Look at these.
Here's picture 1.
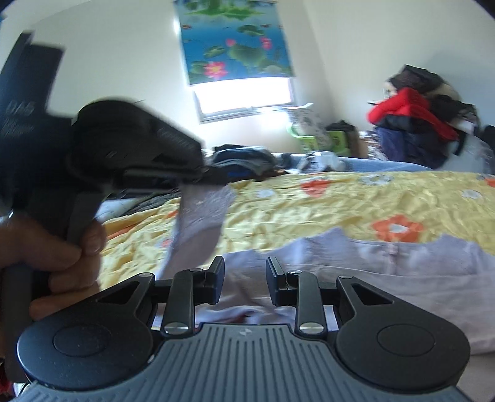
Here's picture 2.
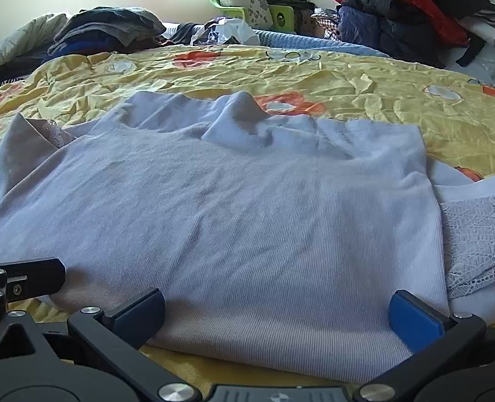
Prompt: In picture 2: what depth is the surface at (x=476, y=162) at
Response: 0.26m

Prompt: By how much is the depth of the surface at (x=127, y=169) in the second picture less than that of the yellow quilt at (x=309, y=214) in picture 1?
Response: 0.28m

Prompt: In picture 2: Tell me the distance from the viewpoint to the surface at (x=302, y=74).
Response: 0.51m

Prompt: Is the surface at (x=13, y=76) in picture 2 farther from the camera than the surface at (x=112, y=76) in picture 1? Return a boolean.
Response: False

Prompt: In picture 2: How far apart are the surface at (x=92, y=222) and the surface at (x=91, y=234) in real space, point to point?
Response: 0.01m

